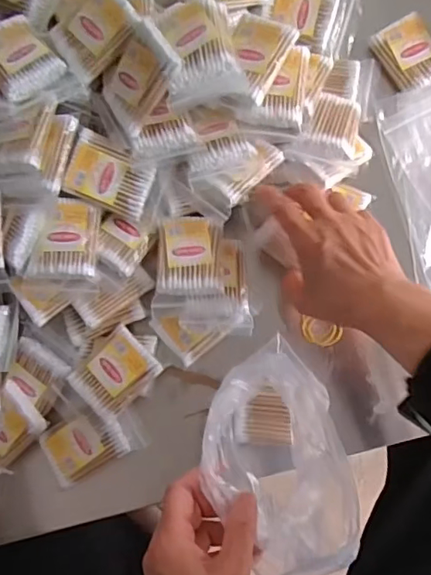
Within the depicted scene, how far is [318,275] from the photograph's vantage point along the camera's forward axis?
1.315ft

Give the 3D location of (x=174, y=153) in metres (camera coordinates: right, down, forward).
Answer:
(-0.036, -0.117, 0.469)

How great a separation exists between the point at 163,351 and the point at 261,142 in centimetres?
21.1

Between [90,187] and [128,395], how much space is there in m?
0.18

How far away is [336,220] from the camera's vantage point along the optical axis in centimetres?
40.8

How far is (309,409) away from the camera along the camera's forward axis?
361 millimetres

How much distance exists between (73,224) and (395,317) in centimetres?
27.7

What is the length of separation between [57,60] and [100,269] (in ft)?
0.58

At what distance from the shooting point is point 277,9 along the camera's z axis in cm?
53.1

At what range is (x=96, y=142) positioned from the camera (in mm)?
458

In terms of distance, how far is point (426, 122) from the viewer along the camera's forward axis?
502 mm

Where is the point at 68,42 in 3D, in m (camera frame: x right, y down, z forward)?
(-0.125, -0.207, 0.456)

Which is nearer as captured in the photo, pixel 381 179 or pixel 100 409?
pixel 100 409

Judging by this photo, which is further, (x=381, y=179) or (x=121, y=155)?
(x=381, y=179)

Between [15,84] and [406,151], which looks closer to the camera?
[15,84]

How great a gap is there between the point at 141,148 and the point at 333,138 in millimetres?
168

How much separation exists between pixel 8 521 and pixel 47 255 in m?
0.28

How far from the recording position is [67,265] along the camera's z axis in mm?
456

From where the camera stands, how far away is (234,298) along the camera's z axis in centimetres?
47.2

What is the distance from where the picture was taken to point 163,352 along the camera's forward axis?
497 millimetres

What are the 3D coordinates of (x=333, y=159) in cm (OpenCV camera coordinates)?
(10.4, -11.3, 47.3)
